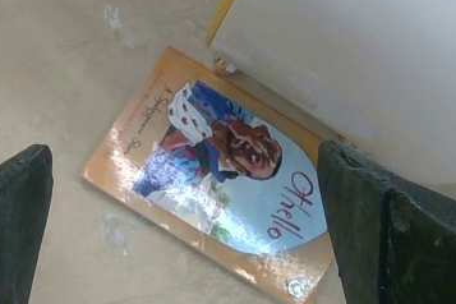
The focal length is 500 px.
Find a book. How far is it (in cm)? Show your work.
Location: (219, 169)
Endpoints: (192, 246), (276, 111)
Apparent size = √((276 − 192)² + (246 − 111)²) = 159 px
Physical size ≈ 12.8 cm
Depth = focal length × physical size ÷ apparent size = 500 × 12.8 ÷ 159 = 40.3 cm
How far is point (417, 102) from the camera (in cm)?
25.2
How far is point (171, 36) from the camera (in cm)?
43.1
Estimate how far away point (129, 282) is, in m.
0.37
